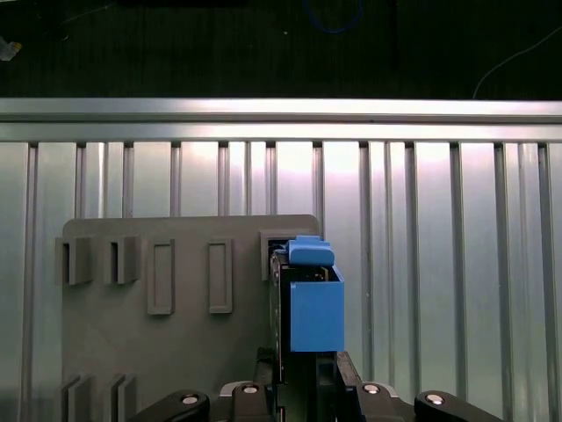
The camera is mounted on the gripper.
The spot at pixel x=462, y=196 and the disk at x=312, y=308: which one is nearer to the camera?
disk at x=312, y=308
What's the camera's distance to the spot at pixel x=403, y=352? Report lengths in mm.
291
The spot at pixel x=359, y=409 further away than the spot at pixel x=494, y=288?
Nope
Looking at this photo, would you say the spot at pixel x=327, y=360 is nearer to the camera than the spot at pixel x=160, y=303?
Yep
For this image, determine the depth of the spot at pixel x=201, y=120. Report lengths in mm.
293
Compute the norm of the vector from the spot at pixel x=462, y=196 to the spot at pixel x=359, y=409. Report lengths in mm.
252
